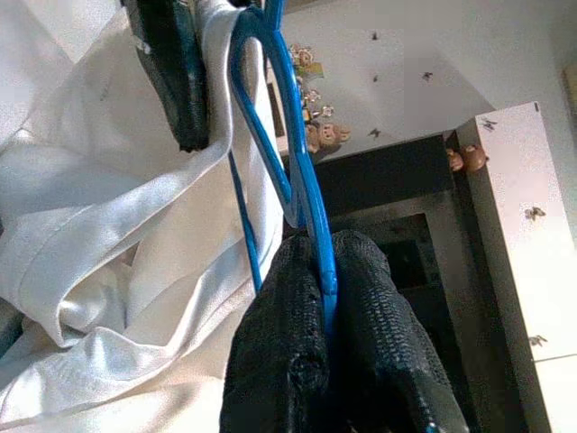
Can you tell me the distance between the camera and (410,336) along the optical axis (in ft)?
0.193

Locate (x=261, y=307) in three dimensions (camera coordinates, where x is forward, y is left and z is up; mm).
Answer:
(66, 5, -17)

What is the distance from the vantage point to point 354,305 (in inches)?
2.54

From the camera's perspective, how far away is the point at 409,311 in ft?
0.213

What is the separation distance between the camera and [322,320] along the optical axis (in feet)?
0.207

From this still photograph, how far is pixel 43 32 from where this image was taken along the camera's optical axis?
0.941 feet

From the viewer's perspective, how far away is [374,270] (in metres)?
0.072

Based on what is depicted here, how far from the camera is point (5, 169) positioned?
19.8cm

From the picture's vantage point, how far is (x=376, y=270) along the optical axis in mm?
72

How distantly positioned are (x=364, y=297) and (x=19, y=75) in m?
0.292

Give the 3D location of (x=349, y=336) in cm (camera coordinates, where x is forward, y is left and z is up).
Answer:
(6.2, -1.1, -2.1)

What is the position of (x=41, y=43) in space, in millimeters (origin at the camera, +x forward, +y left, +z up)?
(280, 190, 131)

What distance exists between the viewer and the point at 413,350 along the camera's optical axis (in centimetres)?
5.7
